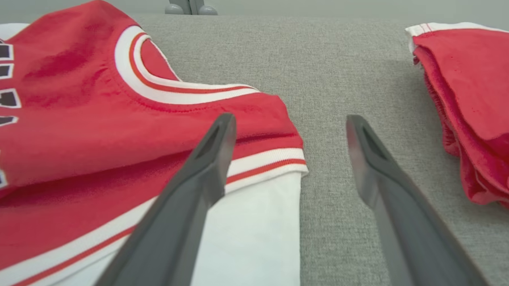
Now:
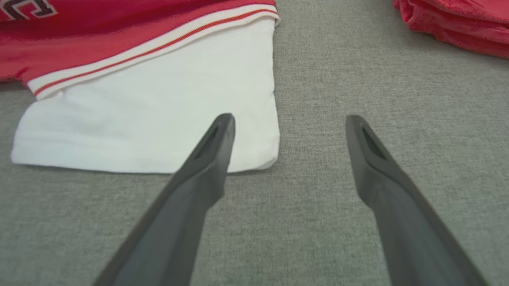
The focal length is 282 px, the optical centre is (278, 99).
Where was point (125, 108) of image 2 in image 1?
out of view
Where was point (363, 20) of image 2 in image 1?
[406, 165]
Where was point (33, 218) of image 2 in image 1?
out of view
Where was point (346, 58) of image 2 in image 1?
hidden
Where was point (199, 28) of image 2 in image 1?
hidden
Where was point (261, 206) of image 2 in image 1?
out of view
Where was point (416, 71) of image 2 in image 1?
[481, 266]
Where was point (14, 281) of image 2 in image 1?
out of view
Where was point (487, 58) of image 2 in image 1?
out of view
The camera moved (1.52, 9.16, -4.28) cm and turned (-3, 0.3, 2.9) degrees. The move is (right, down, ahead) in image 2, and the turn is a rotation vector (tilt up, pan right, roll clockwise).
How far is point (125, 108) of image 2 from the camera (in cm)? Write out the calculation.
Match in image 1: out of view, so can't triangulate
Depth ≈ 15.9 cm
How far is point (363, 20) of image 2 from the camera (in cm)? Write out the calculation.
Match in image 1: (406, 165)
Lens distortion: small
Without the rotation = (406, 165) rotated by (3, -0.3, -2.9) degrees = (406, 143)
Parallax in y = 143 − 20 = 123 px
Pixels from centre = 143 − 99 = 44 px
Depth = (focal length × move down − pixels from centre × move ahead) / parallax = (282 × 9.16 − 44 × (-4.28)) / 123 = (2583.12 − (-188.32)) / 123 = 2771.44 / 123 = 22.5 cm
